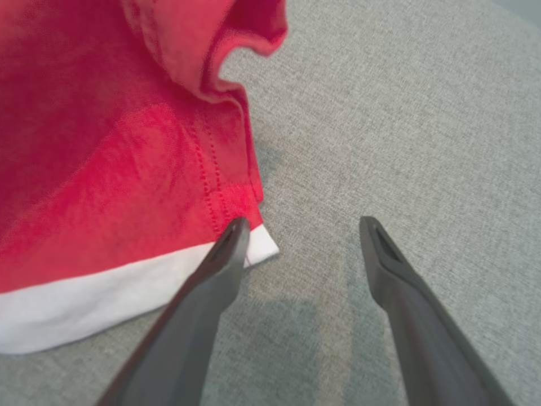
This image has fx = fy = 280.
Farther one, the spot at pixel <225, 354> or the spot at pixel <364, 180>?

spot at pixel <364, 180>

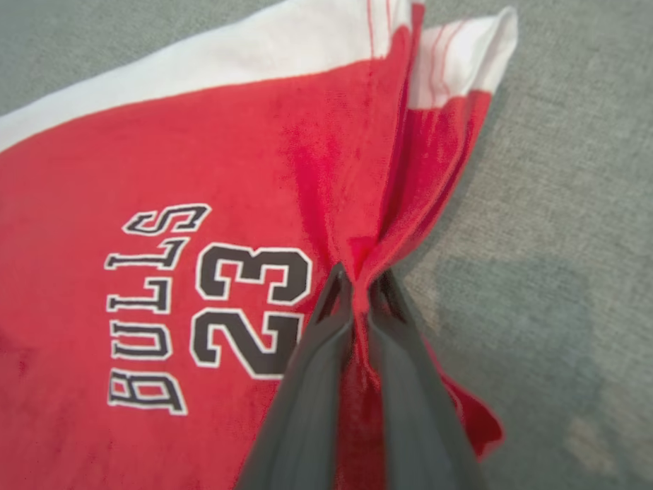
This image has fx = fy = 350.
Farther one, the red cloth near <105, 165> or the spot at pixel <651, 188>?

red cloth near <105, 165>

